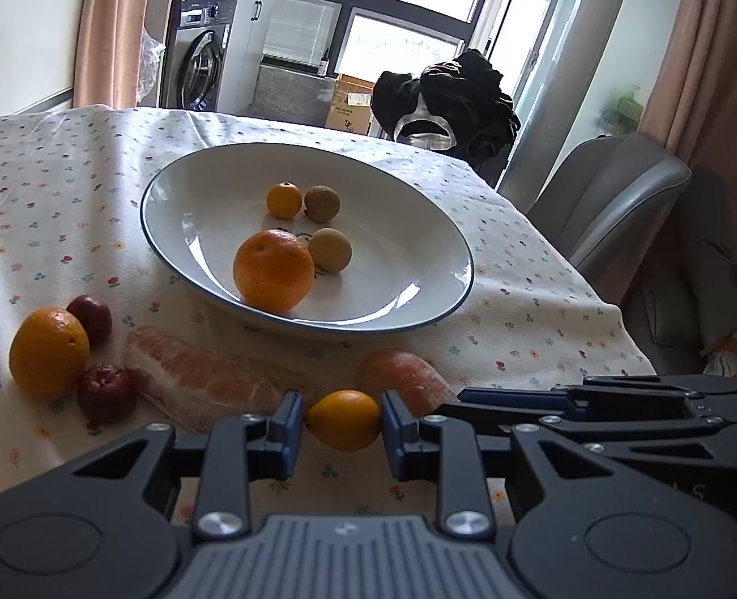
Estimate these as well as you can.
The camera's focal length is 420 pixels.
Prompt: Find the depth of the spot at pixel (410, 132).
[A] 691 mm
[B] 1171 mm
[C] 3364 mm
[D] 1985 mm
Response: [B]

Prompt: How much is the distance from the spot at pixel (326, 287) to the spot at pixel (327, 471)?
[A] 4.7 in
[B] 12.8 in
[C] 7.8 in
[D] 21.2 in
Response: [A]

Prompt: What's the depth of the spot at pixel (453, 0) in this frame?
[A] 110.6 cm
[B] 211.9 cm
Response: [B]

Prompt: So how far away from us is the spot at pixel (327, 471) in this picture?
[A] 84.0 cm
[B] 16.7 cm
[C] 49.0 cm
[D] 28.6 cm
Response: [B]

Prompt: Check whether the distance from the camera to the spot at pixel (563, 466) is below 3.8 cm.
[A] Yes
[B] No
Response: [B]

